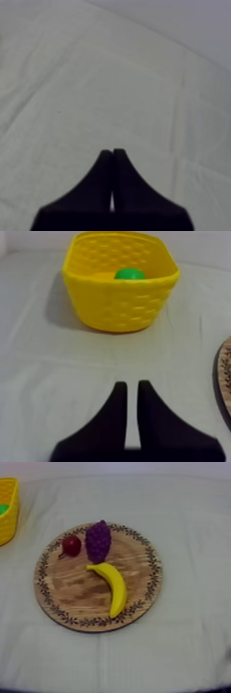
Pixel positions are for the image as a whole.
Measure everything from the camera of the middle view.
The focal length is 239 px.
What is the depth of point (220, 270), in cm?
69.8
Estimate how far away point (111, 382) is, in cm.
36.2
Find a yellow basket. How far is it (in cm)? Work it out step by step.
Pixel: (119, 298)
Opposite edges: (64, 282), (177, 282)
Apparent span = 177 − 64 = 113 px
True span ≈ 18.1 cm
Depth = focal length × true span / apparent span = 239 × 18.1 / 113 = 38.3 cm
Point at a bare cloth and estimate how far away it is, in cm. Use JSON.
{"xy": [14, 366], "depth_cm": 36.7}
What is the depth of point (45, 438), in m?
0.28
